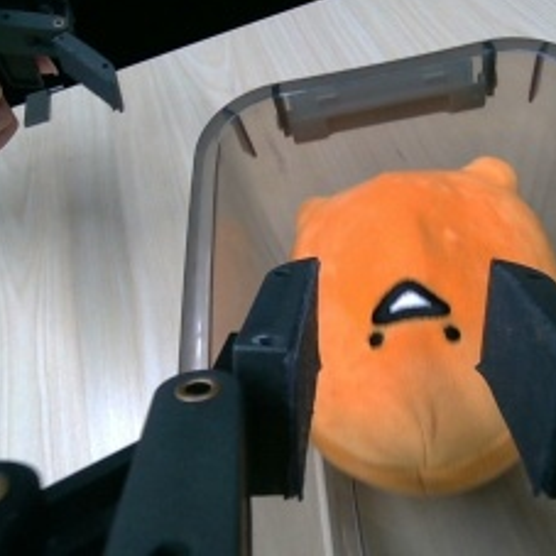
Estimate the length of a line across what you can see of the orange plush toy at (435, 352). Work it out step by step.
True size ≈ 12.6 cm
Opposite edges: (418, 173), (448, 490)
Apparent size = √((448 − 418)² + (490 − 173)²) = 318 px
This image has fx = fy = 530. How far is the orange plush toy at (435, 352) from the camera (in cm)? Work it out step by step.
Depth = focal length × true size / apparent size = 530 × 12.6 / 318 = 21.0 cm
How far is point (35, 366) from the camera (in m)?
0.32
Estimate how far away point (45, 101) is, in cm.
47.5
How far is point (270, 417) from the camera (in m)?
0.07
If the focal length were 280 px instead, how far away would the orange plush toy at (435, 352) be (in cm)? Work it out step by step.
Depth = focal length × true size / apparent size = 280 × 12.6 / 318 = 11.1 cm
